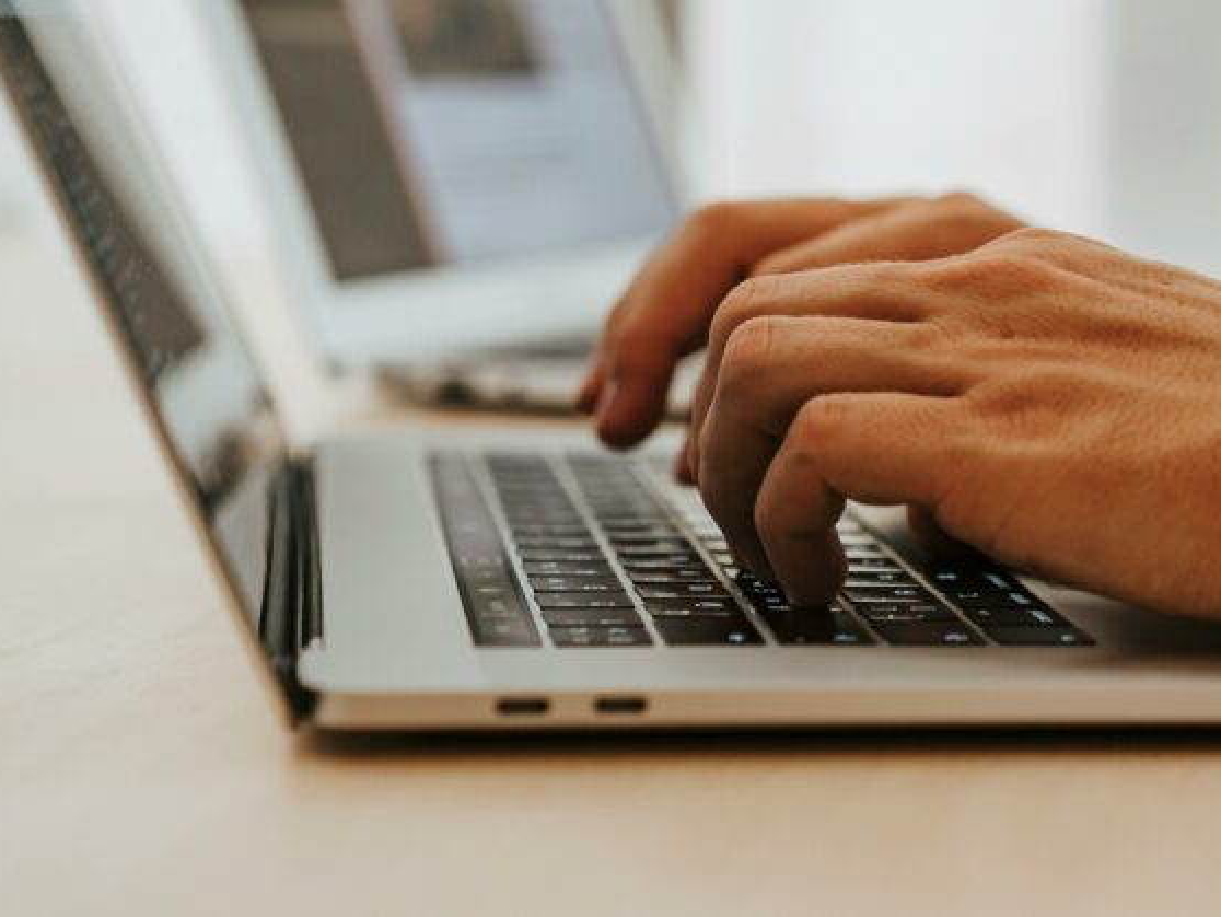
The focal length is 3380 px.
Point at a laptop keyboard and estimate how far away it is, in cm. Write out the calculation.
Position in the image: (685, 570)
Opposite edges: (445, 530), (1088, 642)
Apparent size = √((1088 − 445)² + (642 − 530)²) = 653 px
Actual size ≈ 13.5 cm
Distance from the camera = focal length × actual size / apparent size = 3380 × 13.5 / 653 = 69.9 cm
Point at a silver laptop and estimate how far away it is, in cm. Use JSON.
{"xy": [414, 27], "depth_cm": 107.1}
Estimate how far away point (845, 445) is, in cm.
66.6
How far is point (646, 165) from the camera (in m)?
1.20
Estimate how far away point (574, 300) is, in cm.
113.2
